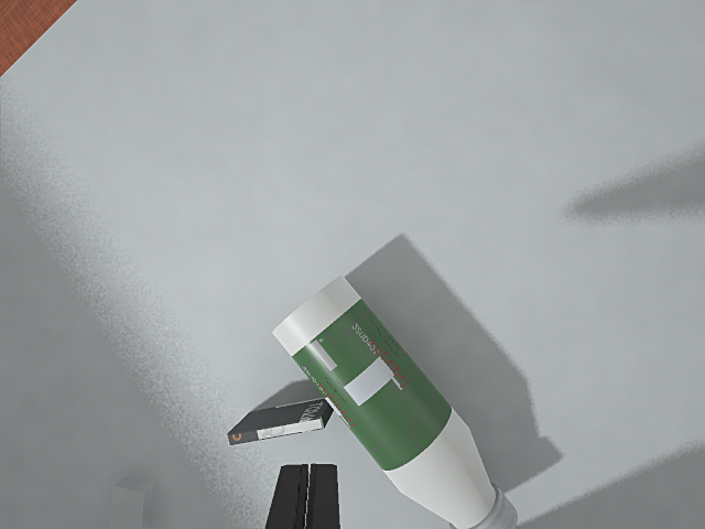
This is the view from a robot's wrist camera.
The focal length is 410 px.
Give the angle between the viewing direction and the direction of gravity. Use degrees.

about 9°

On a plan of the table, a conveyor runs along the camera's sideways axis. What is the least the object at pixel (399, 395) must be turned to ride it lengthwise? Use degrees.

about 50°

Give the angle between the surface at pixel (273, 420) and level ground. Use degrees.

about 89°

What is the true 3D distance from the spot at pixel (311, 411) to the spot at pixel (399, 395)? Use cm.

about 5 cm

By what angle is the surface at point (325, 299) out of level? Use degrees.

about 36°

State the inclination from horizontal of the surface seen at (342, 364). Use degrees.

about 3°

